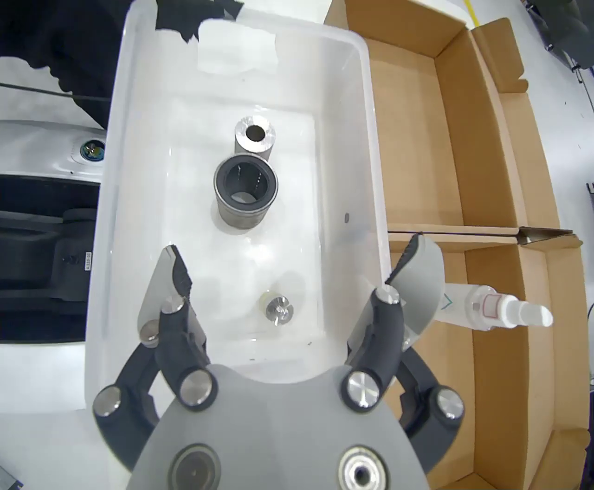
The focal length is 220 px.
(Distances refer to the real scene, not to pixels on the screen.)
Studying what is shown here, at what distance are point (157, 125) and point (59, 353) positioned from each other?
422 mm

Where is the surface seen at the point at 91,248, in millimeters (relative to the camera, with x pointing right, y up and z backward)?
(-437, -32, -474)

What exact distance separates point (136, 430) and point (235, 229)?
0.623 ft

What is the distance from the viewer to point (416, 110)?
323 millimetres

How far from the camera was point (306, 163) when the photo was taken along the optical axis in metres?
0.270

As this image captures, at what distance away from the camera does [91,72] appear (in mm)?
298

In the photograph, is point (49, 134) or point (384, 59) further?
point (49, 134)

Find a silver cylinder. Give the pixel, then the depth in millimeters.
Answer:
(255, 135), 213 millimeters

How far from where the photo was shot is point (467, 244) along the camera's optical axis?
246mm

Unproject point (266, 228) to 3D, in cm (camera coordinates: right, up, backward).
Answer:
(-2.6, 0.7, -24.8)

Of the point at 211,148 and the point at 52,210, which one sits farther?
the point at 52,210

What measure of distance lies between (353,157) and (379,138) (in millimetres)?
135

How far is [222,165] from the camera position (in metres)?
0.179

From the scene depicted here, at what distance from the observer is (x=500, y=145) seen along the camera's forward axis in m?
0.266

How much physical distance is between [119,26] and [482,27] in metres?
0.517

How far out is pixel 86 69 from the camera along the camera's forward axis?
0.294 meters

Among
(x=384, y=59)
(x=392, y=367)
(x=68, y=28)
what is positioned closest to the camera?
(x=392, y=367)

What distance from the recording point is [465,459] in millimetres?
260

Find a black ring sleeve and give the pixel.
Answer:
(245, 190)
